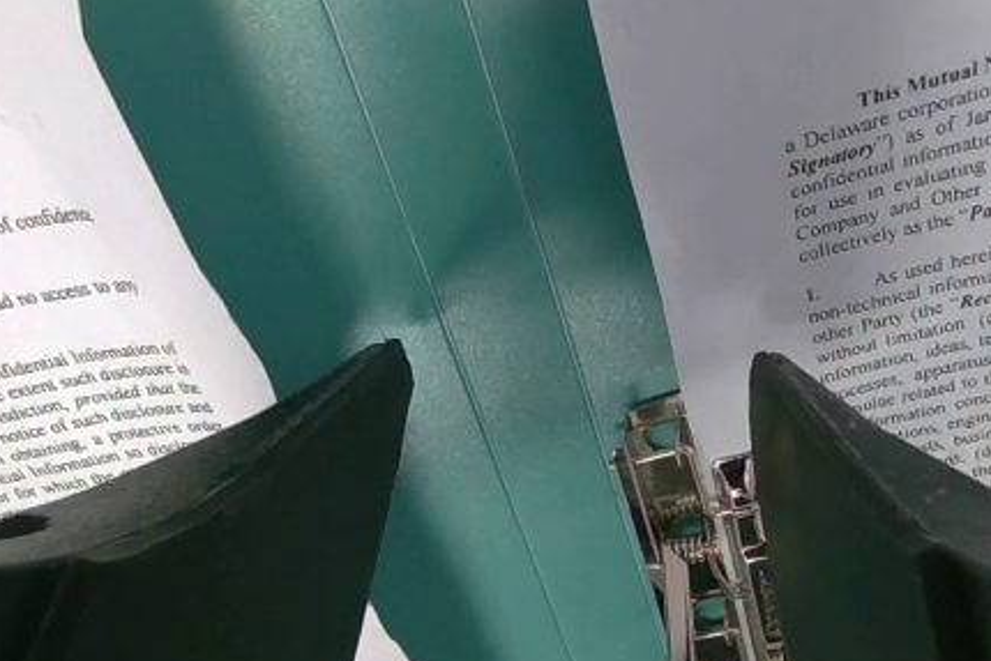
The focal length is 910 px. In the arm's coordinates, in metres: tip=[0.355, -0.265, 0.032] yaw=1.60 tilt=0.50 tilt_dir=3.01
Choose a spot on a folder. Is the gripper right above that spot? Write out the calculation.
Folder: at (339, 33)
Going straight down, the gripper lands at: (571, 328)
Gap right in the picture ≈ -0.035 m
Gap up in the picture ≈ 0.052 m
Picture right, in the arm's axes = (cos(yaw), sin(yaw)) = (cos(1.60), sin(1.60)) = (-0.029, 1.000)
Picture up, in the arm's axes = (-sin(yaw), cos(yaw)) = (-1.000, -0.029)
Move = gap right × picture right + gap up × picture up = -0.035 × (-0.029, 1.000) + 0.052 × (-1.000, -0.029) = (-0.051, -0.037) m
Goal = tip + move = (0.355, -0.265) + (-0.051, -0.037) = (0.304, -0.302) m
Distance to move = √((-0.051)² + (-0.037)²) = 0.063 m
Lined up (within 0.02 m)? 0.063 ≥ 0.02, so no
